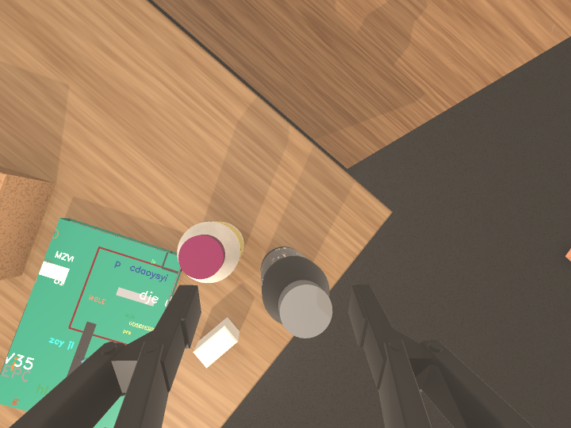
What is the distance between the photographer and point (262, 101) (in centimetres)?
31.3

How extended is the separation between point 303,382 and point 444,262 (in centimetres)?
63.2

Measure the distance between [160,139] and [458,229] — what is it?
1049mm

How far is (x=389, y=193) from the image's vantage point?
1.015 m

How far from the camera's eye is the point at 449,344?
102.1 centimetres

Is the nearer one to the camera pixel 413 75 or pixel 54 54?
pixel 54 54

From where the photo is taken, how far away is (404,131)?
60.2 centimetres

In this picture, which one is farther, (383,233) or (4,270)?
(383,233)

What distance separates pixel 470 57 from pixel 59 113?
0.479m

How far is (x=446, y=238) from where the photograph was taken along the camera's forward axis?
1030mm

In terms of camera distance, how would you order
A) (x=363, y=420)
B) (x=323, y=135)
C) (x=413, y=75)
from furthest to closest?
(x=363, y=420) > (x=323, y=135) > (x=413, y=75)

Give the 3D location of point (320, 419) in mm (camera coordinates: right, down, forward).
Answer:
(117, 681, 972)

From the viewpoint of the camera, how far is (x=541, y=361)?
105.1cm

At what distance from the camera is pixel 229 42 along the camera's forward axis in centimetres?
81.9

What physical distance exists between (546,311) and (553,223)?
31.6cm

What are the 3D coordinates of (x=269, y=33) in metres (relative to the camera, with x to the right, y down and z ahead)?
(-0.036, -0.397, 0.646)

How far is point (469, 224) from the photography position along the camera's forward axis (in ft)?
3.411
